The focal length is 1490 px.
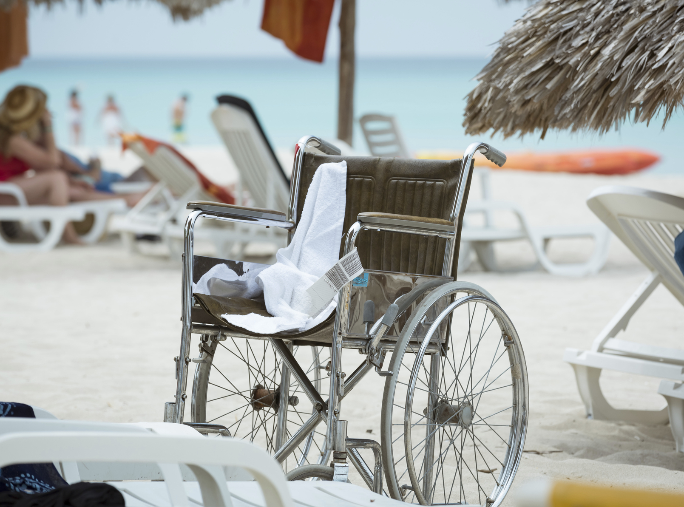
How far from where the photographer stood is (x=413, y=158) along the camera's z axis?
4.27 m

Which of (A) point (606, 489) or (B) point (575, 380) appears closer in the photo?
(A) point (606, 489)

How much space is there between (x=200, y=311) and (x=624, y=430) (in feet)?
7.02

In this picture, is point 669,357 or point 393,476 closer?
point 393,476

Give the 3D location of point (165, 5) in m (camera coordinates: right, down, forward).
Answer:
(-1.88, -2.64, 15.82)

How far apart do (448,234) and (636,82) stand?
973 millimetres

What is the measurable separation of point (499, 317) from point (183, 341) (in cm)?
82

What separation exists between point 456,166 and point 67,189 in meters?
10.4

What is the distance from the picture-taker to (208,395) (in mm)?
6074

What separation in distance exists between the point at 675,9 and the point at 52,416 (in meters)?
2.32

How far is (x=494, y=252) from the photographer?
12.8 metres

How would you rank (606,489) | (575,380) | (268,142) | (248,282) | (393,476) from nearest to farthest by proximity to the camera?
(606,489)
(393,476)
(248,282)
(575,380)
(268,142)

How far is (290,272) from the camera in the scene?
425cm

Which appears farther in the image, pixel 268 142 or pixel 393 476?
pixel 268 142

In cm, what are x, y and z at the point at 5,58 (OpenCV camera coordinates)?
(-385, -223, 1702)

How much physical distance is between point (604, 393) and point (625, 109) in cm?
203

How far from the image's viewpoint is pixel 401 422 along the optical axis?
18.5 feet

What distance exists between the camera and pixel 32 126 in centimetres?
1377

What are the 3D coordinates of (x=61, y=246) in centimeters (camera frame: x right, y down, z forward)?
(-269, -7, 1426)

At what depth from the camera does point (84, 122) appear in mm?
76312

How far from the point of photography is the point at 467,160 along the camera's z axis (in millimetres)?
3859

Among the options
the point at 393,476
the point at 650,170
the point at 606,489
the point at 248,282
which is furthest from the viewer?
the point at 650,170

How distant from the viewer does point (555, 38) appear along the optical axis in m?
4.91
